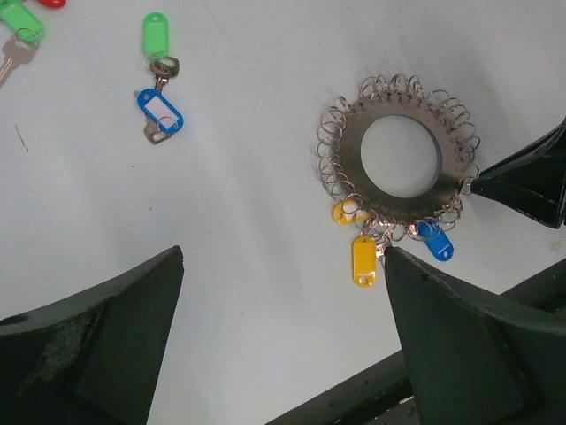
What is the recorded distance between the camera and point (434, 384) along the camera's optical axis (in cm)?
10.1

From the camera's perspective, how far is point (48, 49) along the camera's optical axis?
308 mm

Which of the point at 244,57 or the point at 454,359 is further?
the point at 244,57

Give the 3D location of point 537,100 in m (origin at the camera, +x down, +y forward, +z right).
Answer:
(-0.128, 0.383, 0.281)

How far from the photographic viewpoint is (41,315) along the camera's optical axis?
0.259 ft

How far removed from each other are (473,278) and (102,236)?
0.36 metres

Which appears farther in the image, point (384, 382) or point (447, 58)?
point (447, 58)

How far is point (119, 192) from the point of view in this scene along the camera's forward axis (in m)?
0.30

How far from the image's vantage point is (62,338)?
0.230ft

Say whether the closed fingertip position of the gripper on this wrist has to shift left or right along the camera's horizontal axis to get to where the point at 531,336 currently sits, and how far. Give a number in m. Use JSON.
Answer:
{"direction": "right", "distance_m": 0.046}

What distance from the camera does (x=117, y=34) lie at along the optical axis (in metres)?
0.32

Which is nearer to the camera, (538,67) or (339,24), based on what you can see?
(339,24)

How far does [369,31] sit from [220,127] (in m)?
0.19

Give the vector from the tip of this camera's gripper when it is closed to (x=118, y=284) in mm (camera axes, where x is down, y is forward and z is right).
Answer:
(3, -47, -48)

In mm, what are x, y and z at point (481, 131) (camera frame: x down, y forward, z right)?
(-90, 367, 209)

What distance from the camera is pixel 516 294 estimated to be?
357mm

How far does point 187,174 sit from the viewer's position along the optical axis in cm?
31.4

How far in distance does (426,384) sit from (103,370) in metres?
0.09

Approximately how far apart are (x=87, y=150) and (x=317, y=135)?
21.0 centimetres

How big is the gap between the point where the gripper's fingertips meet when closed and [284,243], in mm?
172

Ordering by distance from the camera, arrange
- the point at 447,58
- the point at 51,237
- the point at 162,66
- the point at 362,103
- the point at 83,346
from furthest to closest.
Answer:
the point at 447,58, the point at 362,103, the point at 162,66, the point at 51,237, the point at 83,346

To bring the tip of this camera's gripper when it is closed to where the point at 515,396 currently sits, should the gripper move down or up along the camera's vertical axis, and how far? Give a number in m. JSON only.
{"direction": "down", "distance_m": 0.018}

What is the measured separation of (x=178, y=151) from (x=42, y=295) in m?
0.17

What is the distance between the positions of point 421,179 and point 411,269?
256 millimetres

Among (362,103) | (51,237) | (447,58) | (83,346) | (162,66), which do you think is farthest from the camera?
(447,58)

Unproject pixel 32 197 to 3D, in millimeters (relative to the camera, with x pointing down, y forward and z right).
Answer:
(-15, 292, -217)

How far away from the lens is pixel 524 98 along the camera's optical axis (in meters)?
0.38
